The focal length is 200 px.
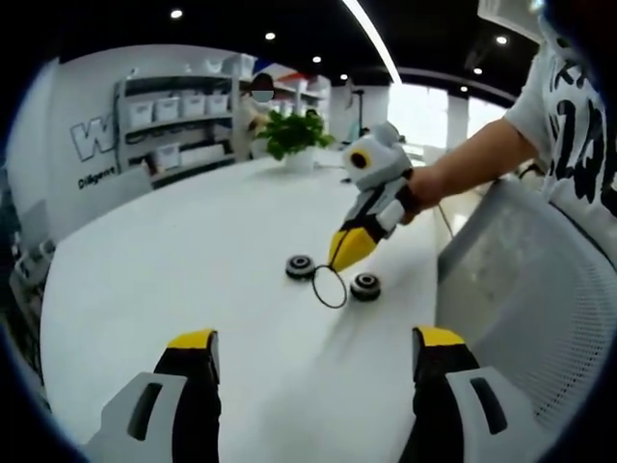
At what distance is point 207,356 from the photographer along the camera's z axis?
0.231ft

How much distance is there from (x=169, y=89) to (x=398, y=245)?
2.865m

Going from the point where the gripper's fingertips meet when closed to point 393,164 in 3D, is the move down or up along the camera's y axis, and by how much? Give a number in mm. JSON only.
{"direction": "up", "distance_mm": 142}

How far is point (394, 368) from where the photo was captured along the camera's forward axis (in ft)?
0.532

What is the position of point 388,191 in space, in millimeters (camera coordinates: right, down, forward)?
(87, -52, 219)

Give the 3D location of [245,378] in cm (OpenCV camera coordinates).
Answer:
(-6.4, 13.5, 15.4)

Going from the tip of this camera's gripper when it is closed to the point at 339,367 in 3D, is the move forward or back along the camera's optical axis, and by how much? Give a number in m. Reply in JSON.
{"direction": "forward", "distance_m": 0.055}

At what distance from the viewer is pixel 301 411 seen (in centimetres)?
12.9

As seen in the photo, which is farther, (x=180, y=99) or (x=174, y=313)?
(x=180, y=99)

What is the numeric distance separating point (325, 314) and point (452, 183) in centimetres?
25.7

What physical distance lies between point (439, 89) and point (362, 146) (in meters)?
5.728

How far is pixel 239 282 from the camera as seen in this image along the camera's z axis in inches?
10.91

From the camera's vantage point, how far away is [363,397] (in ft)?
0.456

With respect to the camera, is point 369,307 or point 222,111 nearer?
point 369,307

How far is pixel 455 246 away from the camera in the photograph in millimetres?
310

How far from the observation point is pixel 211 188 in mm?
735

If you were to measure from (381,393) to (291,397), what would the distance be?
82 mm

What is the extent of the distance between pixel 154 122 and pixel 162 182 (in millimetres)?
813

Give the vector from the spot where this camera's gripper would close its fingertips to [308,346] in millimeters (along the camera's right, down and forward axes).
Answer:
(-8, 56, 77)

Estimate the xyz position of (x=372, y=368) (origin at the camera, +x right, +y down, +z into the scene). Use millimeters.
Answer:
(59, 130, 166)

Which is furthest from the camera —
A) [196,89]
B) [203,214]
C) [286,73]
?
[286,73]

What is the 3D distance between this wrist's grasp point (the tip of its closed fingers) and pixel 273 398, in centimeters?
9.7

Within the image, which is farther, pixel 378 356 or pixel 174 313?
pixel 174 313

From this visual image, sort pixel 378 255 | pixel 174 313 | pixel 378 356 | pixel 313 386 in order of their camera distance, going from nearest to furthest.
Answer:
pixel 313 386 < pixel 378 356 < pixel 174 313 < pixel 378 255

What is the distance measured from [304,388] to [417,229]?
0.402 metres

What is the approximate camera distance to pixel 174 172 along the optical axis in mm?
1796

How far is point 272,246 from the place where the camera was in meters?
0.362
